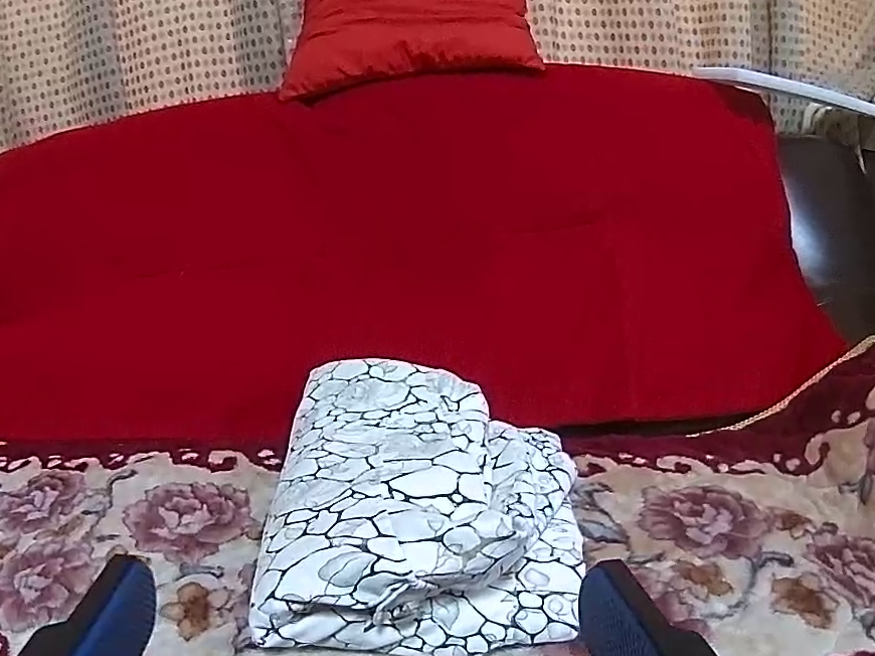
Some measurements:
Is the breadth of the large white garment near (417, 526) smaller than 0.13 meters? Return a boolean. False
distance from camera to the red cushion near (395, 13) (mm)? The depth is 887 millimeters.
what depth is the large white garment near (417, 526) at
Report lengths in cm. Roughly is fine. The large white garment near (417, 526) sits about 40 centimeters away.
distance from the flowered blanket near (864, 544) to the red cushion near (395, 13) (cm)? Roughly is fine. Close to 100 centimeters.
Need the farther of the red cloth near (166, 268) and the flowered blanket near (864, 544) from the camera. It would be the red cloth.
